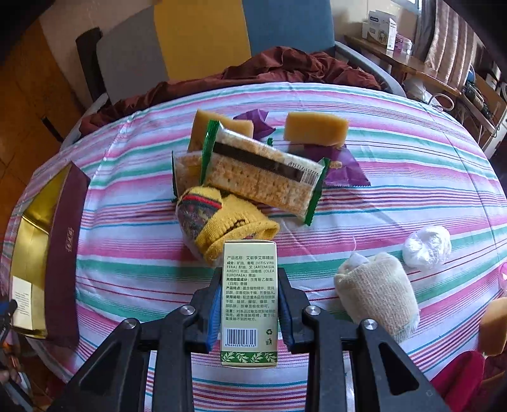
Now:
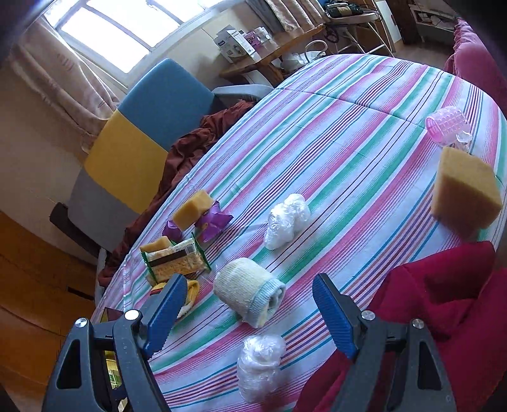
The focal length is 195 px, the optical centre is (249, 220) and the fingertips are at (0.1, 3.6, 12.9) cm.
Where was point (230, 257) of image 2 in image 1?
[345, 229]
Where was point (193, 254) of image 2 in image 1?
[309, 188]
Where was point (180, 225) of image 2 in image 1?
[289, 130]
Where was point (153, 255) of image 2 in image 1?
[238, 140]
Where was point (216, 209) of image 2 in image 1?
[351, 156]
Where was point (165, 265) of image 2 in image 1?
[247, 168]
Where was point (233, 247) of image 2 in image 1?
[352, 219]
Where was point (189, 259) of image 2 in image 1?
[295, 191]
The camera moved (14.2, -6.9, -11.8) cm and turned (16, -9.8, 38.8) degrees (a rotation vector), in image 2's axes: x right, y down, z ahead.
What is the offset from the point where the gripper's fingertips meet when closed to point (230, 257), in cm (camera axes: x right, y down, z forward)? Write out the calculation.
Match in image 1: (345, 229)
Lens distortion: small
Without the rotation = (345, 229) rotated by (-16, 9.8, -38.8) degrees = (390, 202)
Shift in x = 390 - 230 = 160 px
Pixels from centre = 390 - 249 = 141 px
Depth = (focal length * move right - pixels from centre * move ahead) / shift = (195 * 14.2 - 141 * (-11.8)) / 160 = (2769 - (-1663.8)) / 160 = 4432.8 / 160 = 27.7 cm
Right of the camera = (x - centre x) * depth / focal length = (230 - 249) * 27.7 / 195 = -2.7 cm
Down from the camera = (y - centre y) * depth / focal length = (257 - 220) * 27.7 / 195 = 5.3 cm
Offset = (right, down, depth) - fingertips = (-2.7, 5.3, 27.7) - (0.1, 3.6, 12.9) = (-2.8, 1.7, 14.8) cm
Between the fingers? no
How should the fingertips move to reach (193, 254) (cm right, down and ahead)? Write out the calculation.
Match in image 1: (309, 188)
Lens distortion: small
Without the rotation = (309, 188) rotated by (-16, 9.8, -38.8) degrees = (326, 196)
Shift in x = 326 - 193 = 133 px
Pixels from centre = 326 - 249 = 77 px
Depth = (focal length * move right - pixels from centre * move ahead) / shift = (195 * 14.2 - 77 * (-11.8)) / 133 = (2769 - (-908.6)) / 133 = 3677.6 / 133 = 27.7 cm
Right of the camera ~ -8.2 cm
Down from the camera ~ 4.9 cm
Offset = (right, down, depth) - fingertips = (-8.2, 4.9, 27.7) - (0.1, 3.6, 12.9) = (-8.3, 1.3, 14.8) cm
Between the fingers? no
